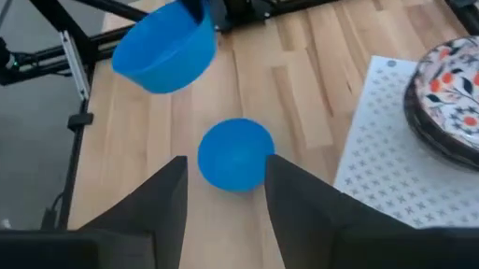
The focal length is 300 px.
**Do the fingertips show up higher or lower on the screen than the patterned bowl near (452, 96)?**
lower

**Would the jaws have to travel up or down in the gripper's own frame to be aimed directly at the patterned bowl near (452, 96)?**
down

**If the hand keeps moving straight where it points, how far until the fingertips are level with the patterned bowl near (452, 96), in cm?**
17.5cm

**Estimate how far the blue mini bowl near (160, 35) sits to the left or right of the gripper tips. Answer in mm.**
left: 59mm

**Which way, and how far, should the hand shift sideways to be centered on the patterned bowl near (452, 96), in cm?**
right: 22.8cm

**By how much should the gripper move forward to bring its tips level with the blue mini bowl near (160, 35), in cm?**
28.3cm

